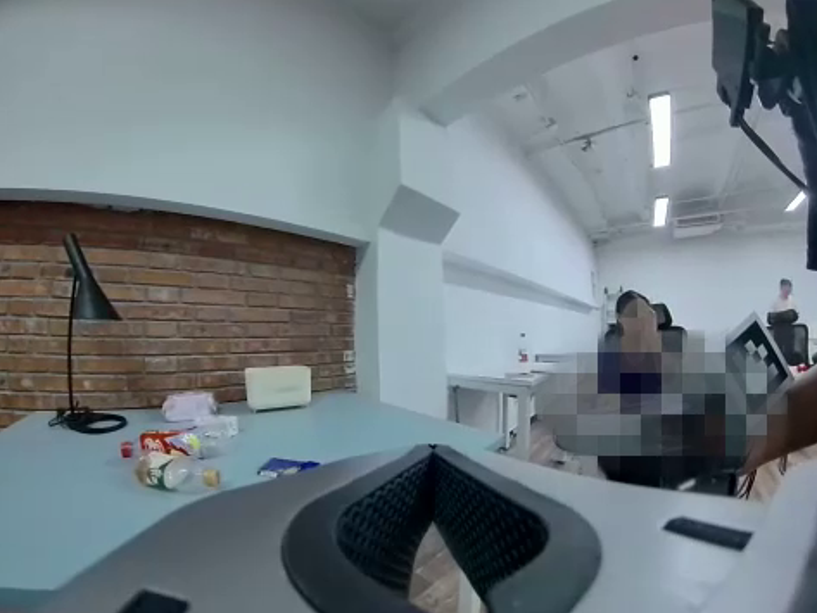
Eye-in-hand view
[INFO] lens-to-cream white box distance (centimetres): 72.1
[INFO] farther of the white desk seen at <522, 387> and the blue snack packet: white desk
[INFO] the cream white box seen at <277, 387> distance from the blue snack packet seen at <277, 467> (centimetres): 39.5
